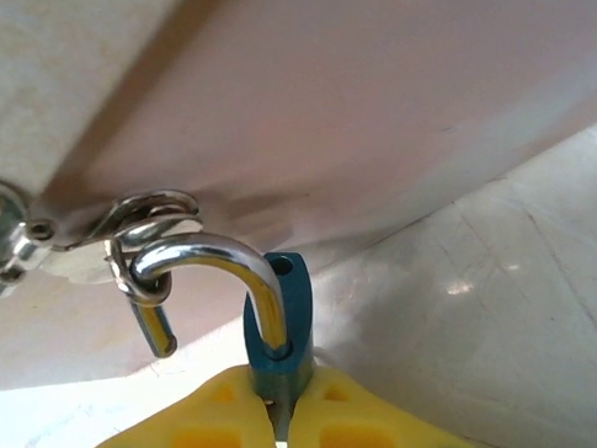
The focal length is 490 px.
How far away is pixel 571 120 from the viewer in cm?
7.7

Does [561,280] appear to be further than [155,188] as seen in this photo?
Yes

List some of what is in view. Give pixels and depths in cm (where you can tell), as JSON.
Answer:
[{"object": "tin", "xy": [440, 68]}, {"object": "padlock", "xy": [280, 319], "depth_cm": 7.4}, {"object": "hasp ring", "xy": [150, 222]}]

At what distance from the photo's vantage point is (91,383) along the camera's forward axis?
0.618 feet

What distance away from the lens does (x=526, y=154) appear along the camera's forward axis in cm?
8.4

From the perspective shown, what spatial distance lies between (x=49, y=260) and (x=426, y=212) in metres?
0.07

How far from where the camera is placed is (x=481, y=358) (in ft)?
0.29

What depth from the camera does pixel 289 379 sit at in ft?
0.26

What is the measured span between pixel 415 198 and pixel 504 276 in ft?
0.07

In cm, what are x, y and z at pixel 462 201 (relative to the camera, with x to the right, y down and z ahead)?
(3.1, -0.4, 9.3)

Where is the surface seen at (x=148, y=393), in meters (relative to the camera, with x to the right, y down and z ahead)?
(-0.050, 0.057, 0.159)

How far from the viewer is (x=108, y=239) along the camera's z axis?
6.0cm

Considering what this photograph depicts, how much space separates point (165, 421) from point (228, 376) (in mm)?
16

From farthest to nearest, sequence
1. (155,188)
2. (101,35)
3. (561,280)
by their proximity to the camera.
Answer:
(561,280), (155,188), (101,35)

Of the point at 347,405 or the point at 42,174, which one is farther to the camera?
the point at 347,405

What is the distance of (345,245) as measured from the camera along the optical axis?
0.10 metres

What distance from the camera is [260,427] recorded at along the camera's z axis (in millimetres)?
70

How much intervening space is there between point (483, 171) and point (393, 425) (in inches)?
1.76
